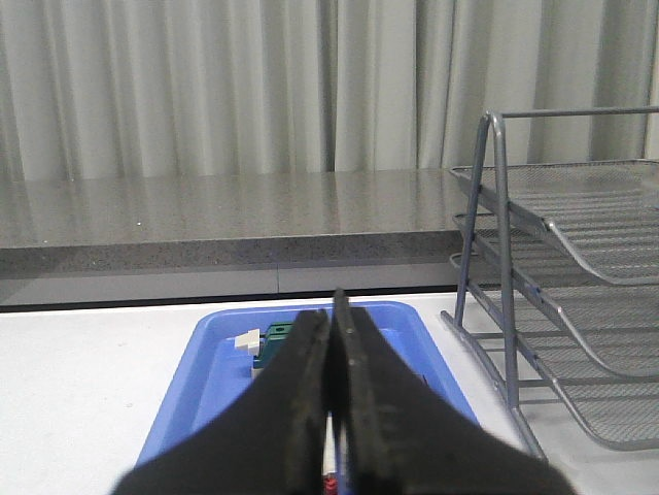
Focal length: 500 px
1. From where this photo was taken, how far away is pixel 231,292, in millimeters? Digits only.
736
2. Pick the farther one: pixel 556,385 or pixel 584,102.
pixel 584,102
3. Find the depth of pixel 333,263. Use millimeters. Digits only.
730
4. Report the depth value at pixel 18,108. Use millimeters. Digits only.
1227
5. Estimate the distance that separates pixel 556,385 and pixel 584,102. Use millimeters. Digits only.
1102
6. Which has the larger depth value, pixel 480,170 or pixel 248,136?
pixel 248,136
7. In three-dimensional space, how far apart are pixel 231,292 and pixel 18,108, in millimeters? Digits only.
867
